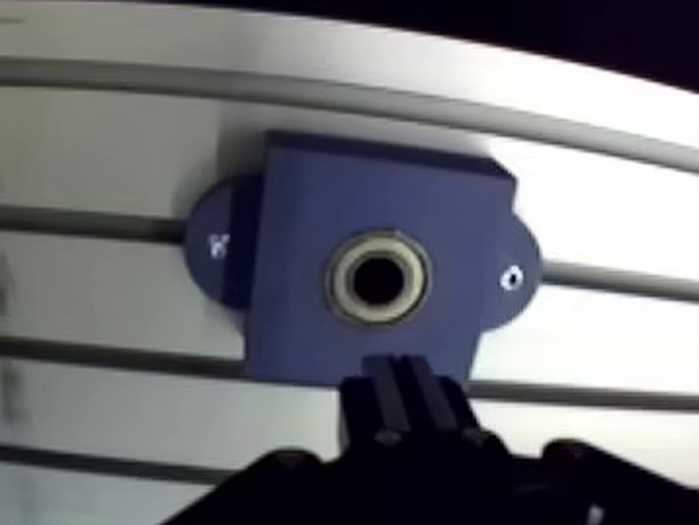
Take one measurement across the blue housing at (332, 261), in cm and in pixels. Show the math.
Real size ≈ 11.9 cm
Edge pixels: (181, 247), (539, 282)
Size in the image = √((539 − 181)² + (282 − 247)²) = 360 px
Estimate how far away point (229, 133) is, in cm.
23.0
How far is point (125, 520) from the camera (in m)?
0.301
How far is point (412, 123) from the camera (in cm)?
22.9
